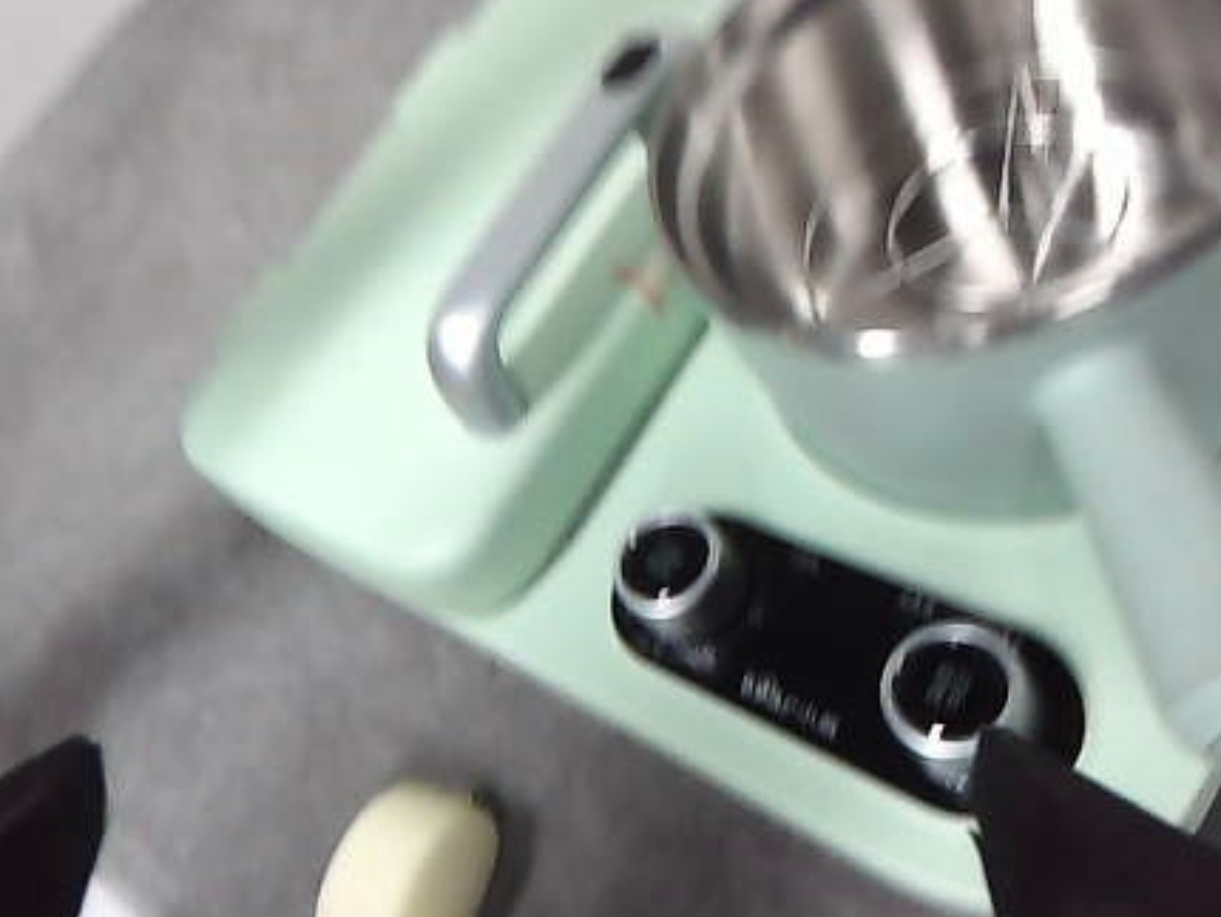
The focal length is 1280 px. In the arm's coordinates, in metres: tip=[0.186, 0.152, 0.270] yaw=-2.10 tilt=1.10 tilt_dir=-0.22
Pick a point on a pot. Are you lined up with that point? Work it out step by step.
Pot: at (1012, 163)
Going straight down, the gripper lands: below the picture
Offset right in the picture ≈ 0.052 m
Offset up in the picture ≈ 0.206 m
Picture right, in the arm's axes = (cos(yaw), sin(yaw)) = (cos(-2.10), sin(-2.10)) = (-0.505, -0.863)
Picture up, in the arm's axes = (-sin(yaw), cos(yaw)) = (0.863, -0.505)
Move = offset right · picture right + offset up · picture up = 0.052 · (-0.505, -0.863) + 0.206 · (0.863, -0.505) = (0.152, -0.149) m
Target = tip + move = (0.186, 0.152) + (0.152, -0.149) = (0.338, 0.003) m
Distance to move = √(0.152² + (-0.149)²) = 0.213 m
Lined up (within 0.02 m)? 0.213 ≥ 0.02, so no
